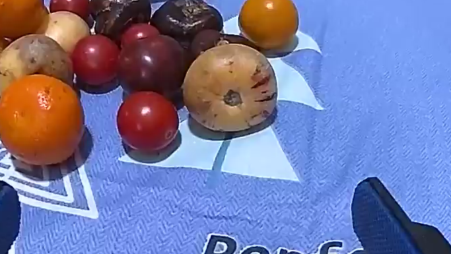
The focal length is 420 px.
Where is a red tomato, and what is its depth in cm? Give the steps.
Pixel: (145, 116)
Endpoints: (116, 122), (178, 122)
Span in pixels = 178 - 116 = 62 px
Real span: about 3.0 cm
Distance = focal length * real span / span in pixels = 420 * 3.0 / 62 = 20.3 cm
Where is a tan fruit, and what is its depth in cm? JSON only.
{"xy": [33, 55], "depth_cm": 21.6}
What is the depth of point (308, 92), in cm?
23.4
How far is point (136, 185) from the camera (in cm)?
19.1
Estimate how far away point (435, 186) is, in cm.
17.3
